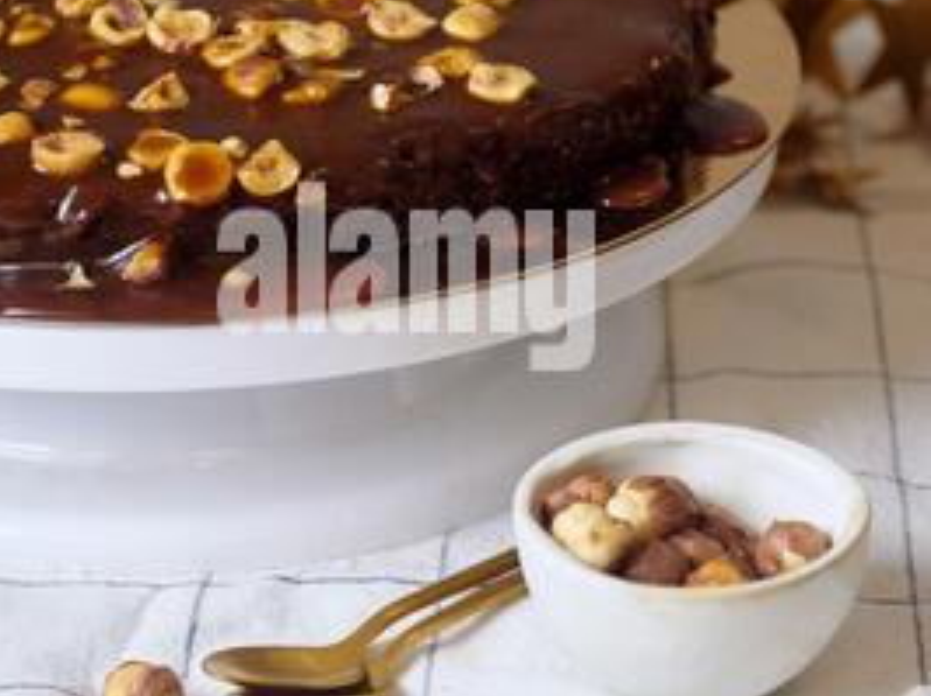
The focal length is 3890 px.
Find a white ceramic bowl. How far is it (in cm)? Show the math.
Location: (684, 617)
Endpoints: (533, 606), (866, 533)
Size in pixels = sqrt((866 - 533)**2 + (606 - 533)**2) = 341 px
Real size ~ 7.5 cm
Distance = focal length * real size / size in pixels = 3890 * 7.5 / 341 = 85.6 cm
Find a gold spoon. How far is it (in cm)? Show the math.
Location: (344, 648)
Endpoints: (211, 676), (516, 568)
Size in pixels = sqrt((516 - 211)**2 + (676 - 568)**2) = 324 px
Real size ~ 7.3 cm
Distance = focal length * real size / size in pixels = 3890 * 7.3 / 324 = 87.6 cm
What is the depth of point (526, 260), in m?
0.898
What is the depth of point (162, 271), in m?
0.875
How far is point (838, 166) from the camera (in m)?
1.147
